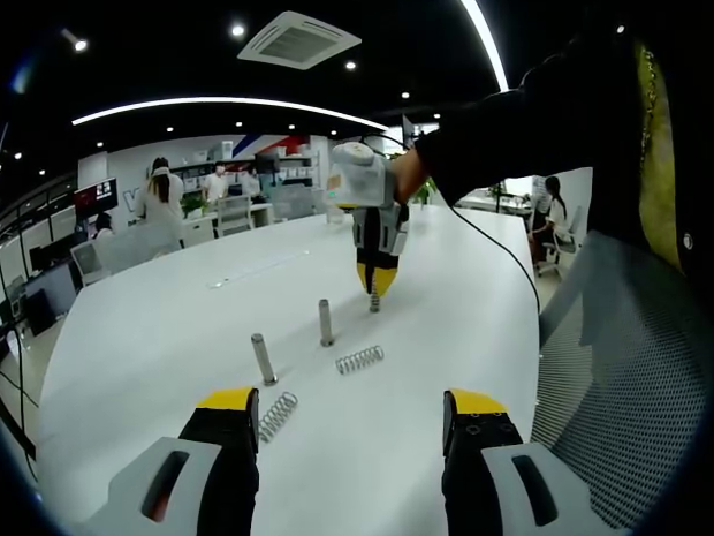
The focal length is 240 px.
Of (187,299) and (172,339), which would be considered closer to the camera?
(172,339)

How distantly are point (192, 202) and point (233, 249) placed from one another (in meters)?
2.928

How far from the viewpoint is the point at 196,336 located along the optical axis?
29.5 centimetres

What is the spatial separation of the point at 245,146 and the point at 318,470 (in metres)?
6.556

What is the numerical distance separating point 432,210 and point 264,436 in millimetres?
1697

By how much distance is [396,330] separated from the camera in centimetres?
31.1

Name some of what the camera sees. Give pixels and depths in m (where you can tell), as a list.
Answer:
- springs (278, 414): 0.177 m
- mesh chair (615, 375)

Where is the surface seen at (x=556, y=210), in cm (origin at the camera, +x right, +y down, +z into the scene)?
(230.8, -70.2, 206.7)

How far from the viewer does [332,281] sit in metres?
0.476

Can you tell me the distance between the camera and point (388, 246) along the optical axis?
12.13 inches

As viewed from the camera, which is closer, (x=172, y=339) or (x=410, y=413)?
(x=410, y=413)

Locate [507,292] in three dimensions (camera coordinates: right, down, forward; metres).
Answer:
(0.284, 0.043, 0.398)

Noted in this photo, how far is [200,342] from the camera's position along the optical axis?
0.917ft

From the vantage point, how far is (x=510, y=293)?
0.390m

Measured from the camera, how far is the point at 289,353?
0.270m

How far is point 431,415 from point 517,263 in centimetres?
53.7

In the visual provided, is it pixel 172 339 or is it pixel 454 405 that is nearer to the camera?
pixel 454 405

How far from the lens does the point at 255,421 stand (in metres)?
0.081
